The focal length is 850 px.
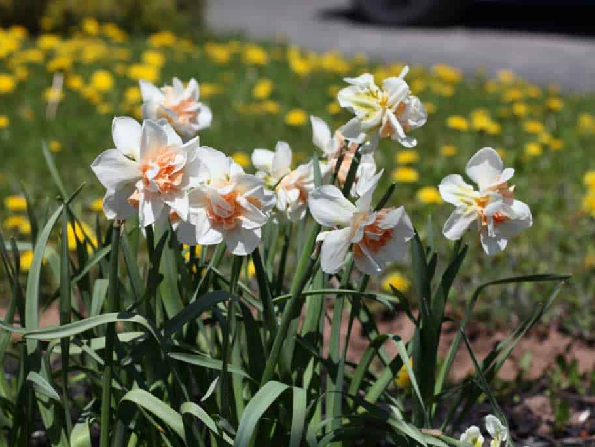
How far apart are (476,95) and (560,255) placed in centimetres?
289

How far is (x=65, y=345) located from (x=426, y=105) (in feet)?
12.8

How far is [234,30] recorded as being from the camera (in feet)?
28.4

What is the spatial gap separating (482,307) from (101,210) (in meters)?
1.34

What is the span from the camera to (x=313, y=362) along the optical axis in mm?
1634

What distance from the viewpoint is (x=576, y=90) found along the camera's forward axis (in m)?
7.04

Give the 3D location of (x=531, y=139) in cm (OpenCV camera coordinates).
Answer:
(127, -45, 459)

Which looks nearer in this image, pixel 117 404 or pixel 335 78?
pixel 117 404

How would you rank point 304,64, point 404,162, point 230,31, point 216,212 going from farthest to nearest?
point 230,31, point 304,64, point 404,162, point 216,212

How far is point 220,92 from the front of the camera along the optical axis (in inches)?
211

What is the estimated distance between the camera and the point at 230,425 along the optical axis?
145cm

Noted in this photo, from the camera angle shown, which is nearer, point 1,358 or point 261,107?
point 1,358

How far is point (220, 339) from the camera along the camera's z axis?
189 centimetres

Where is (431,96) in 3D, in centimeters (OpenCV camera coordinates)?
(89, -84, 558)

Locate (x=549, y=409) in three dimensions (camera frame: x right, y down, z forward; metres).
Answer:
(0.65, 0.48, 2.19)

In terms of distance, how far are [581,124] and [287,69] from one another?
7.54 feet

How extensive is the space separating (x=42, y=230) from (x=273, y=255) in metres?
0.49

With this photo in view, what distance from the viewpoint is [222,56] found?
21.0ft

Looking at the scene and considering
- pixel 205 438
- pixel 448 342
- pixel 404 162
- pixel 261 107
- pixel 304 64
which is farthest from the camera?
pixel 304 64

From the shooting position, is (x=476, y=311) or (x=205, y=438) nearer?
(x=205, y=438)

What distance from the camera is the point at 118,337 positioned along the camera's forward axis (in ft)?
4.84

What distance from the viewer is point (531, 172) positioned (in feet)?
13.3

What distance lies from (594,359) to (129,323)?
59.8 inches
